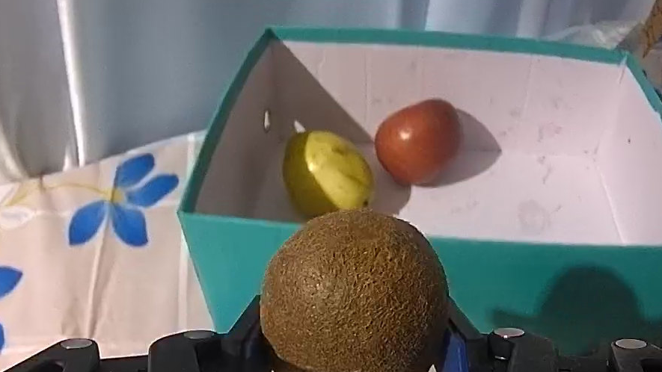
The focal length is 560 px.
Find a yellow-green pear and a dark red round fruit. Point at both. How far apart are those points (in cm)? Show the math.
Yellow-green pear: pixel (325, 169), depth: about 37.2 cm
Dark red round fruit: pixel (418, 140), depth: about 39.4 cm
Gap across the image: about 6.8 cm
Depth gap = 39.4 - 37.2 = 2.2 cm
Distance = sqrt(gap across the image^2 + depth gap^2) = sqrt(6.8^2 + 2.2^2) = 7.1 cm
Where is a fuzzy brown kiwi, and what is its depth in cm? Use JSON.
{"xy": [355, 316], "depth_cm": 10.7}
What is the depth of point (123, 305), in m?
0.345
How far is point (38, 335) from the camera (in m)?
0.320
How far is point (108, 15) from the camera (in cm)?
37.8
